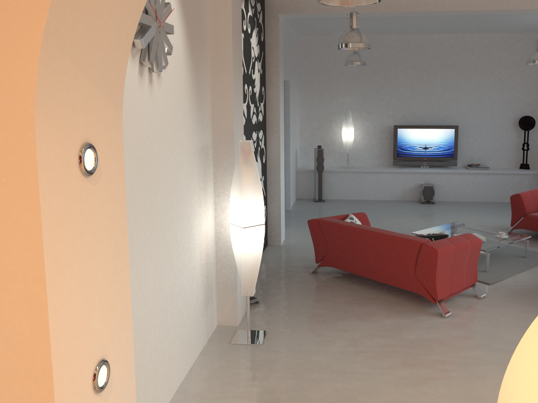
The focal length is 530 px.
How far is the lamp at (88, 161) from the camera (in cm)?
159.4
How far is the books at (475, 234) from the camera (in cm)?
699.6
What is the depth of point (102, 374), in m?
1.688
